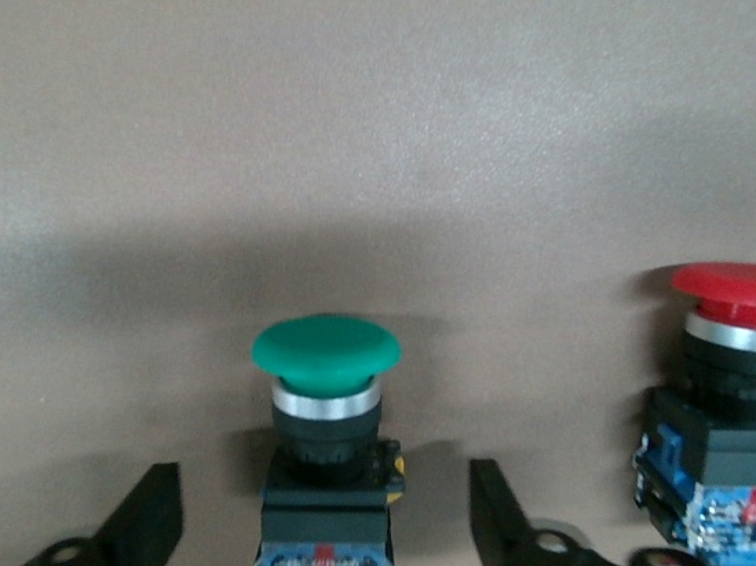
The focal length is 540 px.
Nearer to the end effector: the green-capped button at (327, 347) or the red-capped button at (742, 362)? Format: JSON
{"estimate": "green-capped button"}
